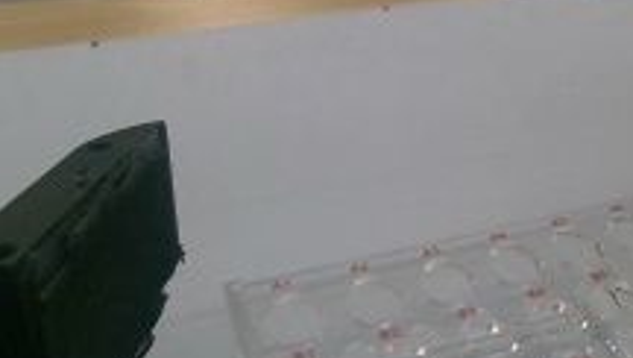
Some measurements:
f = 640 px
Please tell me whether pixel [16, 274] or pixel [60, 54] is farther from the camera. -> pixel [60, 54]
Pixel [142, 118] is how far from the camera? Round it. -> 35 cm
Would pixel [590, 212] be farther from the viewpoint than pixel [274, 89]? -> no
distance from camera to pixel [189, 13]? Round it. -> 48 cm
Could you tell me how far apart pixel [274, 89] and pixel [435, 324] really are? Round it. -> 23 cm
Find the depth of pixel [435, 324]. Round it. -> 18 cm
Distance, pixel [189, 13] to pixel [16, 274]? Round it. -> 44 cm
